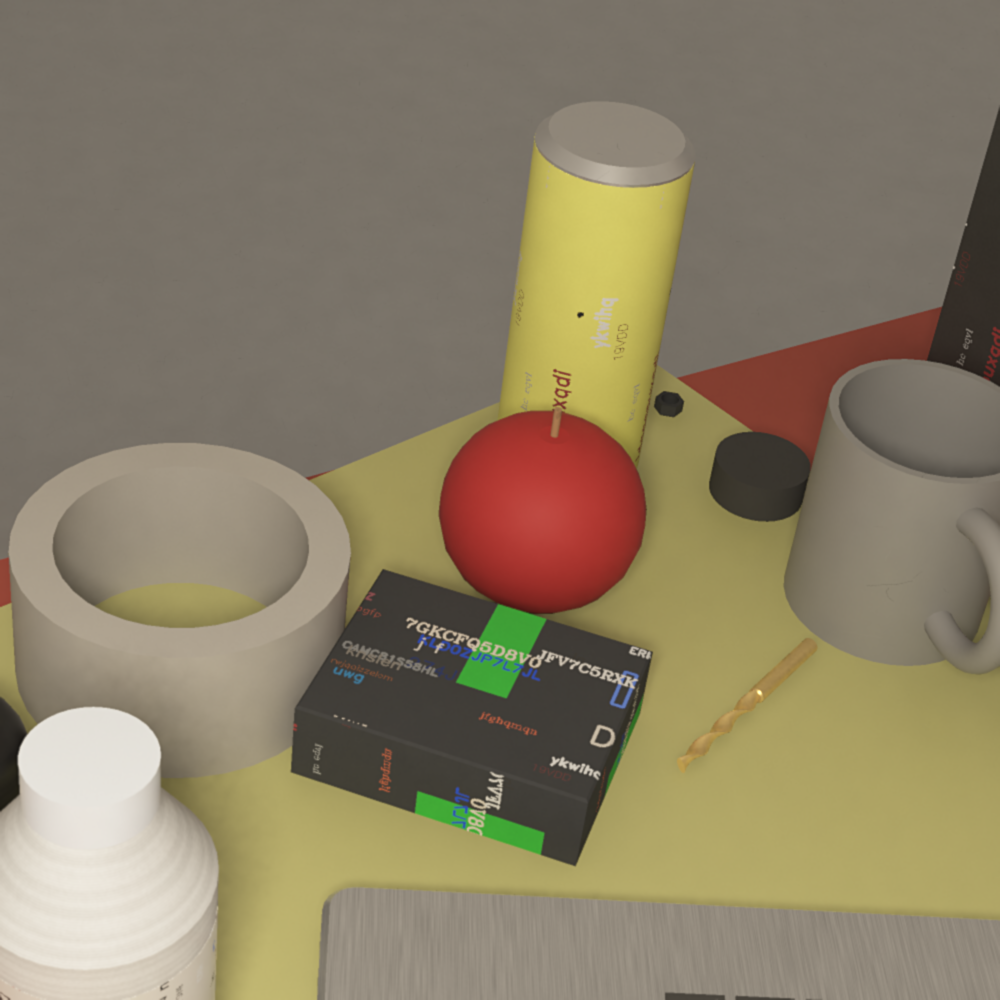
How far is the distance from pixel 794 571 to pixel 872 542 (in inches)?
1.74

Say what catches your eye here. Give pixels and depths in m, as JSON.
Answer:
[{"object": "nut", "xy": [668, 404], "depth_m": 0.764}, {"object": "can", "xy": [597, 265], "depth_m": 0.655}]

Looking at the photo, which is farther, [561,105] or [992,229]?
[561,105]

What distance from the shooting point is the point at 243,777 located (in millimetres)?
595

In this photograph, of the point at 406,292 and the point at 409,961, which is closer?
the point at 409,961

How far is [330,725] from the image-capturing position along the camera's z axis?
0.58m

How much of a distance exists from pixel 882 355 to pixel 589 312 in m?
0.20

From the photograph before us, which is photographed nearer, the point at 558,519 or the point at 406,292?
the point at 558,519

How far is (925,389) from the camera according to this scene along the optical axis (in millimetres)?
677

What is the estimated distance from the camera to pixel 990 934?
562 mm

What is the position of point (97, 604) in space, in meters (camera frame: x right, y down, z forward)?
(-0.130, 0.034, 0.648)

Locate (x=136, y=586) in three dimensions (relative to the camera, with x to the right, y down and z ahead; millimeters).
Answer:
(-119, 28, 656)

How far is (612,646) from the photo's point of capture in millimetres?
617

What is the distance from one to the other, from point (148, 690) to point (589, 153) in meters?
0.22

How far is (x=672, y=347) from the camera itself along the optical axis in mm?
2420

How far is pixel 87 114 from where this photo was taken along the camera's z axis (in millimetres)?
2721

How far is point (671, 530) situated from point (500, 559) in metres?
0.10

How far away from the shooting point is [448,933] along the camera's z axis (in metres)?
0.54
